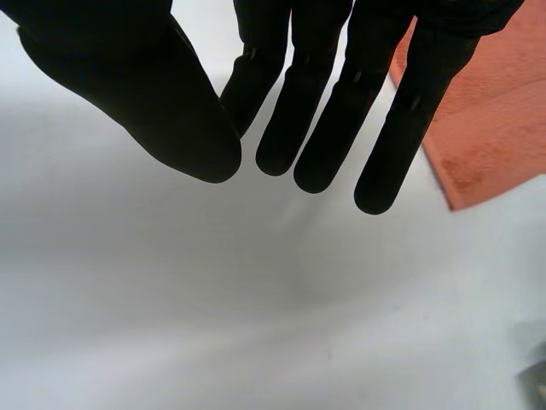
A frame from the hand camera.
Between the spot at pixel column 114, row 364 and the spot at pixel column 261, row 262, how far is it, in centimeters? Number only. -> 10.4
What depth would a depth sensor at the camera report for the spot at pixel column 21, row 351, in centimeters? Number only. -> 19.1
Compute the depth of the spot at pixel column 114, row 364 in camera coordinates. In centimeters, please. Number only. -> 19.5
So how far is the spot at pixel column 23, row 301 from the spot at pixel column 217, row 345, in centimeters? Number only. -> 11.6
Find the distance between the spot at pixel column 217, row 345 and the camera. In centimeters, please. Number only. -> 20.3
